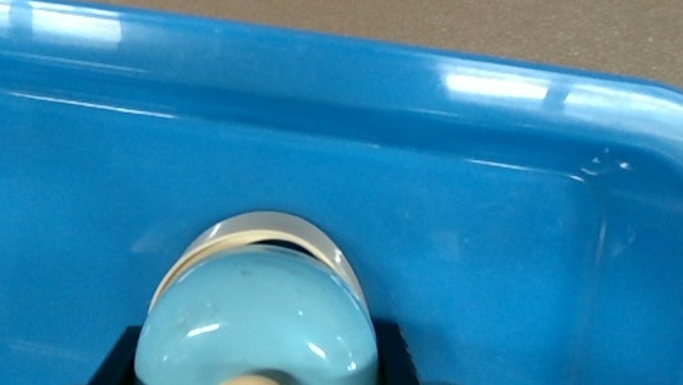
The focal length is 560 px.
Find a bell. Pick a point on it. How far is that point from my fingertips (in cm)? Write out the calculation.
Where the fingertips would meet: pixel (262, 348), depth ≈ 16.4 cm
Bell: pixel (255, 359), depth ≈ 11.7 cm
Ahead = object depth − fingertip depth = 11.7 − 16.4 = -4.7 cm
Right of the fingertips ≈ 0.2 cm
Down from the fingertips ≈ -1.5 cm
Distance = √(ahead² + right² + down²) = √((-4.7)² + 0.2² + (-1.5)²) = 4.9 cm
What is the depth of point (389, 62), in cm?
11.4
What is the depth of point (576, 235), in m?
0.14
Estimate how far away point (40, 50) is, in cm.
12.0
